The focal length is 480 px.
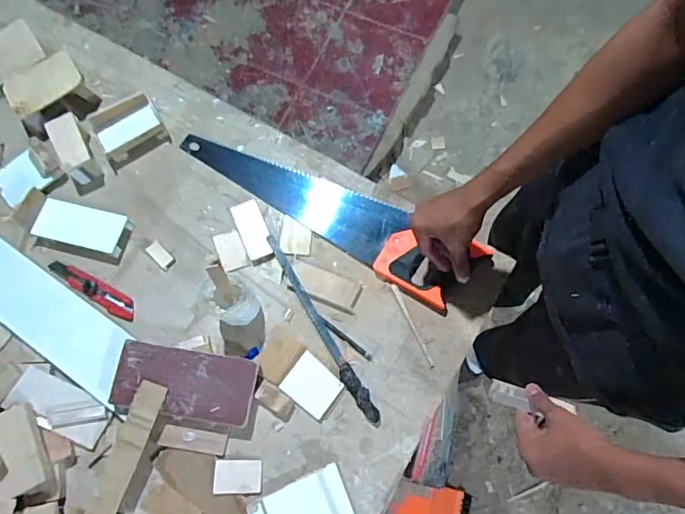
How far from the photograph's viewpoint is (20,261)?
2.478ft

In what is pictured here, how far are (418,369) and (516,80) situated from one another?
1238mm

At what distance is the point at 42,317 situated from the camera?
2.397ft

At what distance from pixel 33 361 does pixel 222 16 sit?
1.265 metres

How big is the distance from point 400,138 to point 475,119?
26.3 cm

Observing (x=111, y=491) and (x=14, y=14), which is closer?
(x=111, y=491)

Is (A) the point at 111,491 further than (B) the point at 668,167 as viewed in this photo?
Yes

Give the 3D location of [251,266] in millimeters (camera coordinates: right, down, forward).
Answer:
(-141, 15, 747)

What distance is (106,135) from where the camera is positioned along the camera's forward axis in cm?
77.5

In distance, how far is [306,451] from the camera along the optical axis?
674 millimetres

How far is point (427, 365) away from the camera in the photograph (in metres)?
0.695

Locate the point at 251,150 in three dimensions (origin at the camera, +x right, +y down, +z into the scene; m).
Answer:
(-0.152, -0.178, 0.801)

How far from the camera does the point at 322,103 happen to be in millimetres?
1475

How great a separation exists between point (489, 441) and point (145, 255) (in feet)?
3.450

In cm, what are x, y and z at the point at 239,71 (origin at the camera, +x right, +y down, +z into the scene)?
(-32.4, -58.5, 151.4)

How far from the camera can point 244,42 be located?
5.052 feet

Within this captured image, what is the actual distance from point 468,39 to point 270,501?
1513 mm

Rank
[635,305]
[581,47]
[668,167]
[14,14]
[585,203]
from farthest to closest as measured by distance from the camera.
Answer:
[581,47], [14,14], [585,203], [635,305], [668,167]

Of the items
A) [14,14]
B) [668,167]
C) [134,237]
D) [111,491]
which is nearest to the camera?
[668,167]

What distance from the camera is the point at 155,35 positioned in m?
1.527

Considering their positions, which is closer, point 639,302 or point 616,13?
point 639,302

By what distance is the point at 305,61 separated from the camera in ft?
4.981

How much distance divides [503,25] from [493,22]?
0.032 metres
